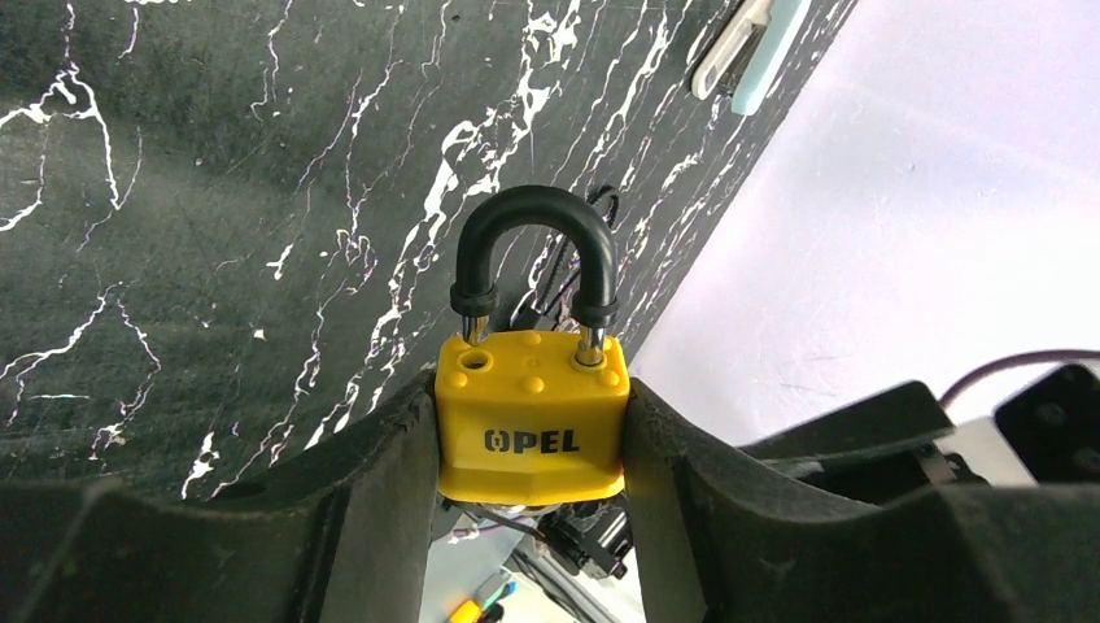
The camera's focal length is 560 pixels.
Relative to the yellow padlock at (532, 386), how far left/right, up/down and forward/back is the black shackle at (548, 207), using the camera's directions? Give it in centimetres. 0.3 to the right, 3.6 up and 1.6 back
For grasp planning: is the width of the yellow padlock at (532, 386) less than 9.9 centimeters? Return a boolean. True
